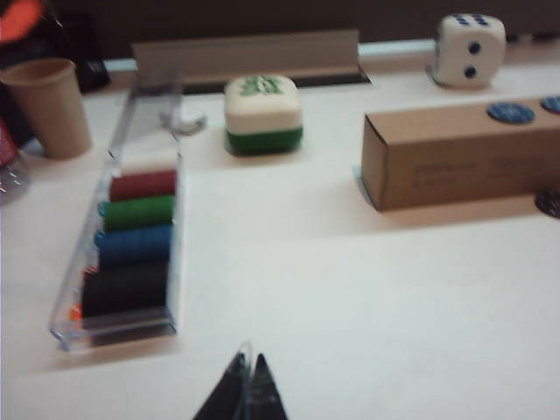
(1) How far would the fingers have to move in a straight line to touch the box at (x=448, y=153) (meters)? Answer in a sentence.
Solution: The box at (x=448, y=153) is located 0.294 m from the end effector's fingertips.
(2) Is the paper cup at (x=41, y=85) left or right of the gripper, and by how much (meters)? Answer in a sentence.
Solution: Relative to the jaws, the side-to-side position of the paper cup at (x=41, y=85) is 0.247 m left.
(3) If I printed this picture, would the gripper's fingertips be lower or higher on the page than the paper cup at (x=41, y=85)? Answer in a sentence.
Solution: The gripper's fingertips are lower in the picture.
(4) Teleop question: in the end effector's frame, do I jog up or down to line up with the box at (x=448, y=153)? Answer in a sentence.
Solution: In the gripper's own frame, pointing straight at the box at (x=448, y=153) requires the gripper to move down.
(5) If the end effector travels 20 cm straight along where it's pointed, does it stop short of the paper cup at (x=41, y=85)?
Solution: yes
